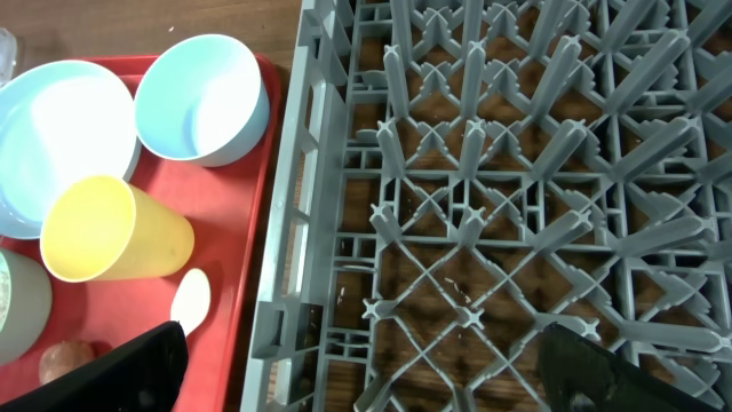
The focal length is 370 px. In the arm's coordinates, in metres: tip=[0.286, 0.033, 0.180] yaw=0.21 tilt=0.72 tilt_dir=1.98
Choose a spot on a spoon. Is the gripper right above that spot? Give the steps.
Spoon: pixel (191, 301)
Where the gripper would land: (406, 322)
Error right in the picture: about -0.183 m
Error up in the picture: about 0.015 m
Picture right, in the arm's axes = (cos(yaw), sin(yaw)) = (cos(0.21), sin(0.21)) = (0.978, 0.208)
Picture up, in the arm's axes = (-sin(yaw), cos(yaw)) = (-0.208, 0.978)
Move = error right * picture right + error up * picture up = -0.183 * (0.978, 0.208) + 0.015 * (-0.208, 0.978) = (-0.182, -0.023) m
Target = tip + move = (0.286, 0.033) + (-0.182, -0.023) = (0.104, 0.010) m
Distance to move = sqrt((-0.182)^2 + (-0.023)^2) = 0.183 m
Lined up (within 0.02 m)? 0.183 >= 0.02, so no
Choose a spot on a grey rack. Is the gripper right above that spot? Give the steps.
Grey rack: pixel (642, 148)
Where the gripper would land: (406, 322)
Error right in the picture: about 0.149 m
Error up in the picture: about 0.103 m
Picture right, in the arm's axes = (cos(yaw), sin(yaw)) = (cos(0.21), sin(0.21)) = (0.978, 0.208)
Picture up, in the arm's axes = (-sin(yaw), cos(yaw)) = (-0.208, 0.978)
Move = error right * picture right + error up * picture up = 0.149 * (0.978, 0.208) + 0.103 * (-0.208, 0.978) = (0.124, 0.132) m
Target = tip + move = (0.286, 0.033) + (0.124, 0.132) = (0.410, 0.165) m
Distance to move = sqrt(0.124^2 + 0.132^2) = 0.181 m
Lined up (within 0.02 m)? 0.181 >= 0.02, so no
